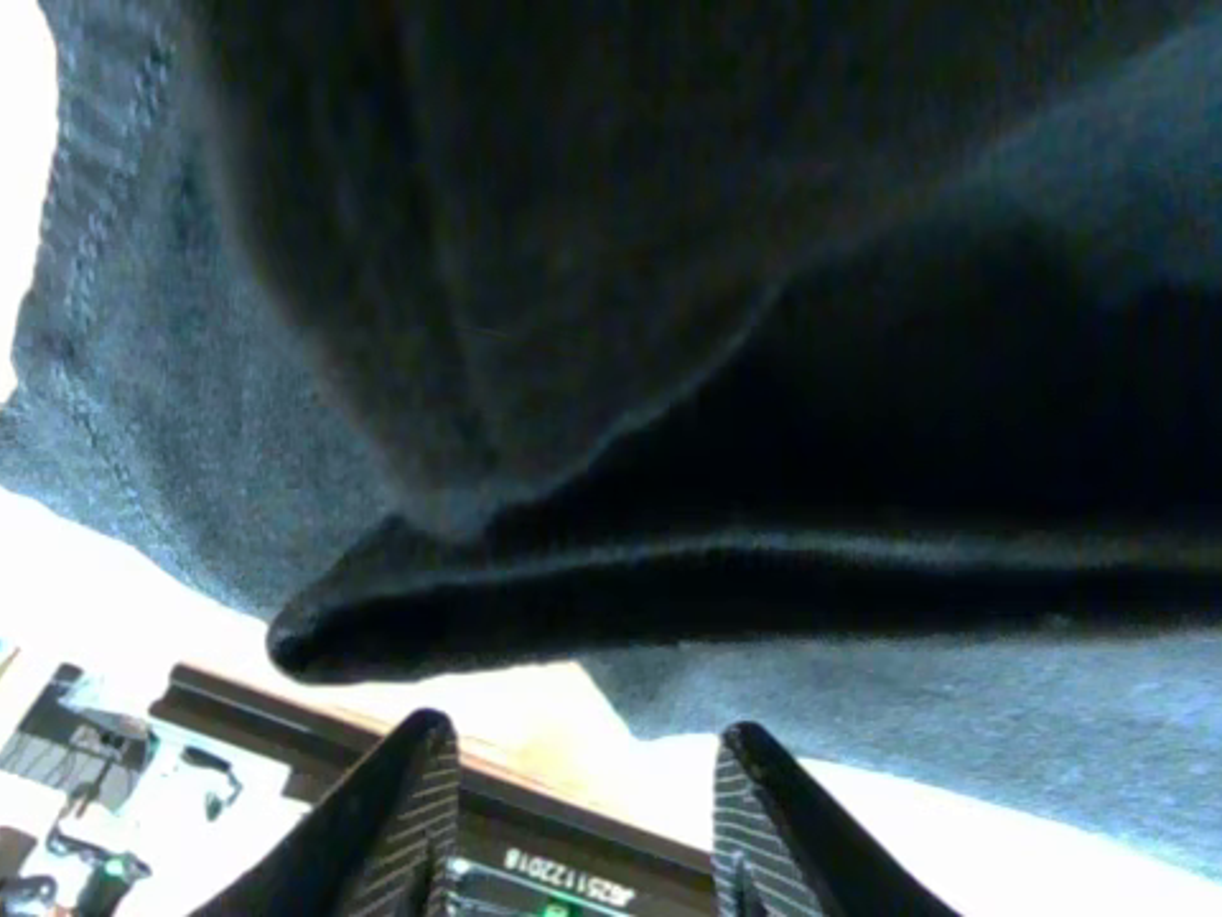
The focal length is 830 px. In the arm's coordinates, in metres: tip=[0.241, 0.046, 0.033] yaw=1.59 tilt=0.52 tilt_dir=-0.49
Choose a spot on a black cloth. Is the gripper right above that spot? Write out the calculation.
Black cloth: pixel (772, 355)
Going straight down, the gripper lands at: (665, 471)
Offset right in the picture ≈ 0.011 m
Offset up in the picture ≈ 0.044 m
Picture right, in the arm's axes = (cos(yaw), sin(yaw)) = (cos(1.59), sin(1.59)) = (-0.019, 1.000)
Picture up, in the arm's axes = (-sin(yaw), cos(yaw)) = (-1.000, -0.019)
Move = offset right × picture right + offset up × picture up = 0.011 × (-0.019, 1.000) + 0.044 × (-1.000, -0.019) = (-0.044, 0.010) m
Target = tip + move = (0.241, 0.046) + (-0.044, 0.010) = (0.197, 0.056) m
Distance to move = √((-0.044)² + 0.010²) = 0.045 m
Lined up (within 0.02 m)? 0.045 ≥ 0.02, so no
